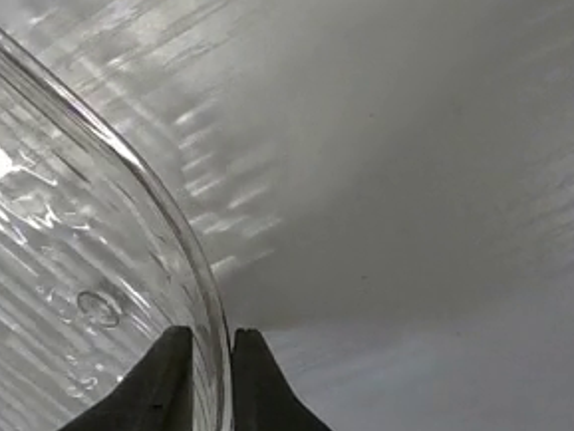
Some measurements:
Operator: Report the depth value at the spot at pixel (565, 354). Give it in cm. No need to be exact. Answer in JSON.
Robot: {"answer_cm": 15}
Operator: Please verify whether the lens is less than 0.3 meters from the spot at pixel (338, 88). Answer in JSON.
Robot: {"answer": true}
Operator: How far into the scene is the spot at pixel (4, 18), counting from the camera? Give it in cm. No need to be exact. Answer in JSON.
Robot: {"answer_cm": 14}
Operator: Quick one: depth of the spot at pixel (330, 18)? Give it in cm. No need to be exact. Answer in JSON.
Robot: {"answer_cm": 13}
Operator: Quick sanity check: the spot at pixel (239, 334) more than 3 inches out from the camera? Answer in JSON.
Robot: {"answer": true}
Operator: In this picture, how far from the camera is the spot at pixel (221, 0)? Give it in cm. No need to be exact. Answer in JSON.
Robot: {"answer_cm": 13}
